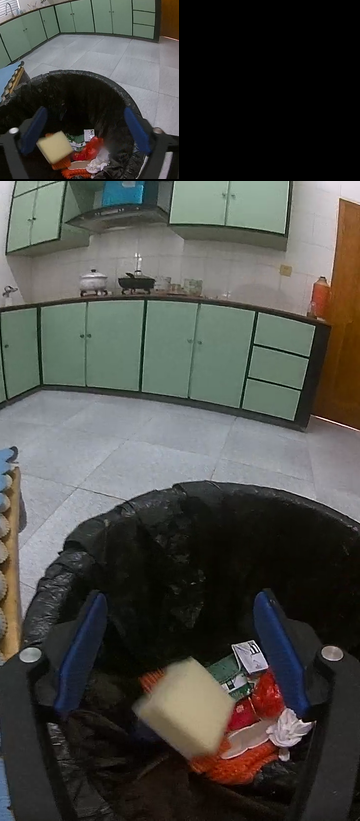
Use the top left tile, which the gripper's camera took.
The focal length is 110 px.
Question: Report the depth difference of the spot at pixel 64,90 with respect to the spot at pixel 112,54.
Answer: -41.6in

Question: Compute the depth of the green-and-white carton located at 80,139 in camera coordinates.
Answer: 14.9in

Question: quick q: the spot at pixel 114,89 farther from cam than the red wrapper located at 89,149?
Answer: no

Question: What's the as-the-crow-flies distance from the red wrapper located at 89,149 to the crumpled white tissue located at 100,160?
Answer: 2.0in

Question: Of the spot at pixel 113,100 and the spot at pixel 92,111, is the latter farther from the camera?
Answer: yes

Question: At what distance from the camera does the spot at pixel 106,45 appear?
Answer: 62.4in

